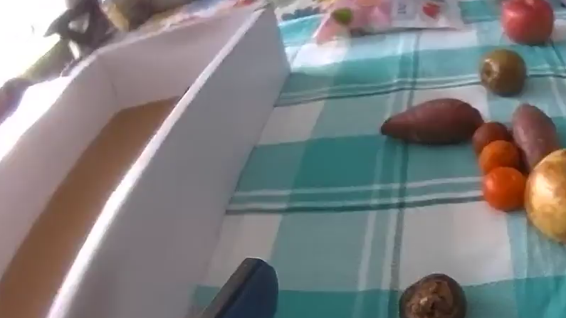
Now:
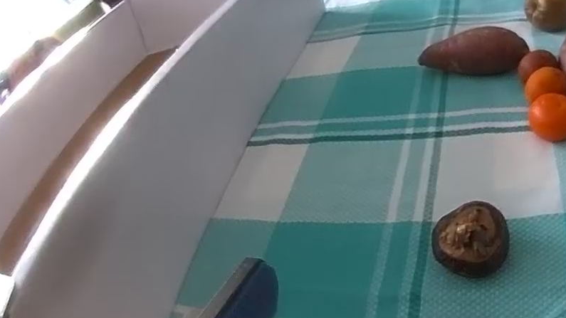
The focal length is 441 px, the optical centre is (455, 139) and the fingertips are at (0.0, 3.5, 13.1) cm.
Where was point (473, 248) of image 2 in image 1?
[434, 316]
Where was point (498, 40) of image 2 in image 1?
[454, 112]
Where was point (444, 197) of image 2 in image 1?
[408, 265]
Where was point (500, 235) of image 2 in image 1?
[458, 303]
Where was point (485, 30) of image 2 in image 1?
[442, 103]
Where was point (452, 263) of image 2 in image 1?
out of view
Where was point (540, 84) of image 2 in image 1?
[492, 157]
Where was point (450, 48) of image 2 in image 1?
[409, 120]
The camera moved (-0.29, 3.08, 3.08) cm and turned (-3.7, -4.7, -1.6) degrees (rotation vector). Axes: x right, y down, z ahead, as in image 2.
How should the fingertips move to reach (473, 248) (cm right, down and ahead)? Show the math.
In image 1: (434, 316)
Lens distortion: too large to triangulate
Estimated depth ≈ 20.3 cm
Right of the camera = (x - centre x) × depth / focal length = (473 - 455) × 20.3 / 441 = 0.8 cm
Down from the camera = (y - centre y) × depth / focal length = (248 - 139) × 20.3 / 441 = 5.0 cm
From the fingertips = (right, down, depth) - fingertips = (0.8, 5.0, 20.3) - (0.0, 3.5, 13.1) = (0.8, 1.5, 7.2) cm
Between the fingers? no
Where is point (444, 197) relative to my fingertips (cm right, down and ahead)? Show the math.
In image 1: (408, 265)
Lens distortion: too large to triangulate
Estimated depth ≈ 25.8 cm
Right of the camera = (x - centre x) × depth / focal length = (444 - 455) × 25.8 / 441 = -0.6 cm
Down from the camera = (y - centre y) × depth / focal length = (197 - 139) × 25.8 / 441 = 3.4 cm
From the fingertips = (right, down, depth) - fingertips = (-0.6, 3.4, 25.8) - (0.0, 3.5, 13.1) = (-0.6, -0.1, 12.7) cm
Between the fingers? no
